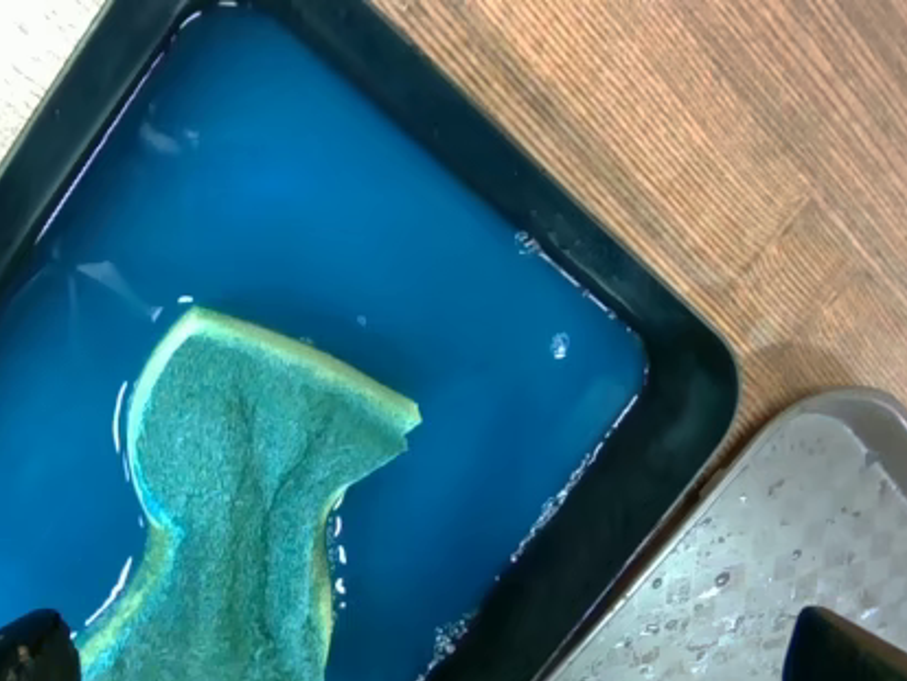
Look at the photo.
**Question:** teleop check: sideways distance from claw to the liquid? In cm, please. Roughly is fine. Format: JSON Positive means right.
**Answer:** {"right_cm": -2}

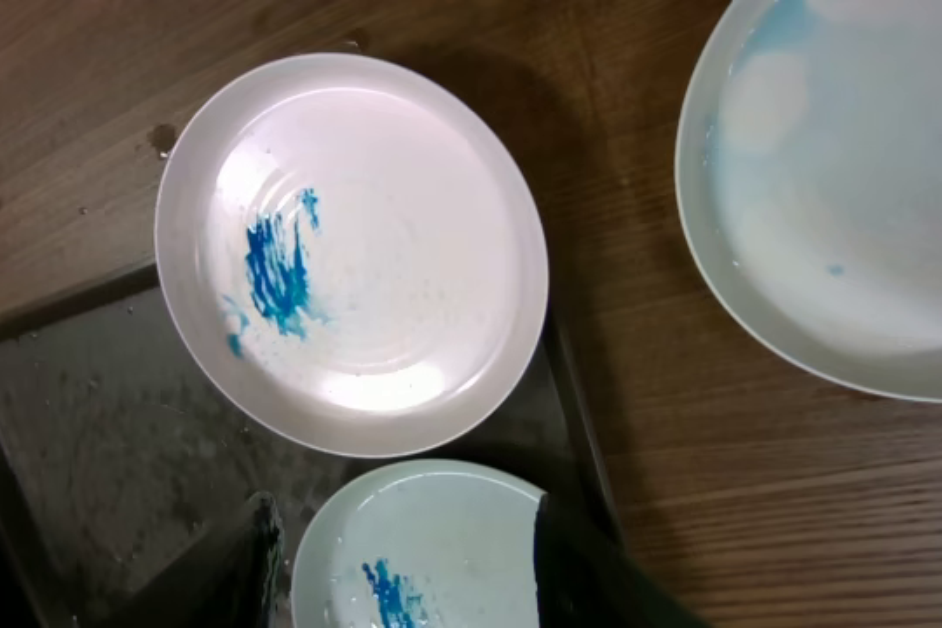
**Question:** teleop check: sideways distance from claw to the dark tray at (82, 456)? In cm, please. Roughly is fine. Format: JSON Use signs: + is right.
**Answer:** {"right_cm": -22}

